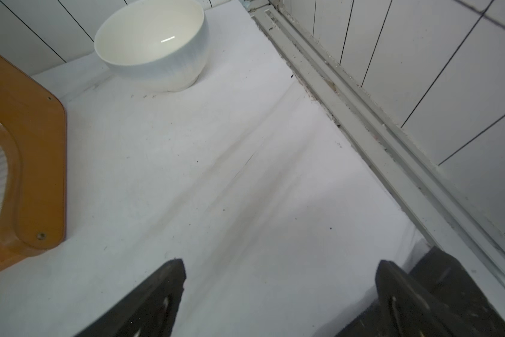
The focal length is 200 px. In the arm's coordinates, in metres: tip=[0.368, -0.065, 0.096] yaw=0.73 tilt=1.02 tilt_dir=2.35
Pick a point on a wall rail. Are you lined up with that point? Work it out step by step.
Wall rail: at (374, 126)
Where the gripper would land if lowered vertically: (289, 280)
Offset right in the picture: about 0.098 m
Offset up in the picture: about 0.144 m
Picture right, in the arm's axes = (cos(yaw), sin(yaw)) = (cos(0.73), sin(0.73)) = (0.745, 0.667)
Picture up, in the arm's axes = (-sin(yaw), cos(yaw)) = (-0.667, 0.745)
Move = offset right * picture right + offset up * picture up = 0.098 * (0.745, 0.667) + 0.144 * (-0.667, 0.745) = (-0.023, 0.173) m
New position = tip + move = (0.368, -0.065) + (-0.023, 0.173) = (0.345, 0.108) m
Length of the move = sqrt((-0.023)^2 + 0.173^2) = 0.175 m
Lined up (within 0.02 m)? 0.175 >= 0.02, so no
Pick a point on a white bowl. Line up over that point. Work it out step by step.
White bowl: at (152, 42)
Where the gripper would land if lowered vertically: (289, 280)
Offset right in the picture: about -0.173 m
Offset up in the picture: about 0.247 m
Picture right, in the arm's axes = (cos(yaw), sin(yaw)) = (cos(0.73), sin(0.73)) = (0.745, 0.667)
Picture up, in the arm's axes = (-sin(yaw), cos(yaw)) = (-0.667, 0.745)
Move = offset right * picture right + offset up * picture up = -0.173 * (0.745, 0.667) + 0.247 * (-0.667, 0.745) = (-0.294, 0.069) m
New position = tip + move = (0.368, -0.065) + (-0.294, 0.069) = (0.074, 0.004) m
Length of the move = sqrt((-0.294)^2 + 0.069^2) = 0.302 m
Lined up before the move (within 0.02 m)? 0.302 >= 0.02, so no
